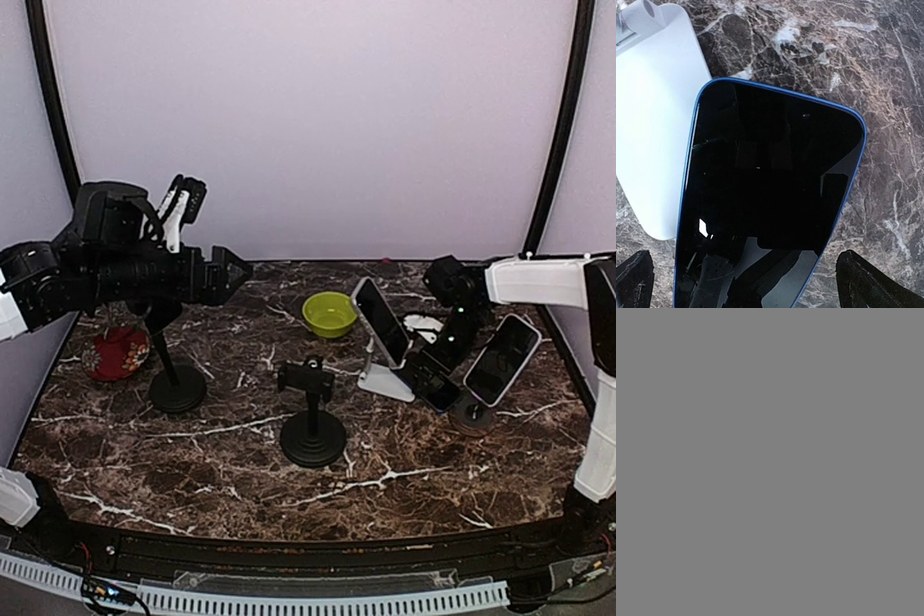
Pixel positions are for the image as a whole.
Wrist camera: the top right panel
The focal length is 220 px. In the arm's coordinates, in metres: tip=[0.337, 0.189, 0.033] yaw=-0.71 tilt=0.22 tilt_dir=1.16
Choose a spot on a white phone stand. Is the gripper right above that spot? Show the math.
White phone stand: pixel (642, 122)
Where the gripper would land: (745, 255)
Offset right in the picture ~ -0.049 m
Offset up in the picture ~ 0.065 m
Picture right, in the arm's axes = (cos(yaw), sin(yaw)) = (cos(-0.71), sin(-0.71)) = (0.758, -0.652)
Picture up, in the arm's axes = (-sin(yaw), cos(yaw)) = (0.652, 0.758)
Move = offset right * picture right + offset up * picture up = -0.049 * (0.758, -0.652) + 0.065 * (0.652, 0.758) = (0.005, 0.081) m
New position = tip + move = (0.337, 0.189) + (0.005, 0.081) = (0.342, 0.270) m
Distance to move = sqrt(0.005**2 + 0.081**2) = 0.081 m
Lined up (within 0.02 m)? 0.081 >= 0.02, so no
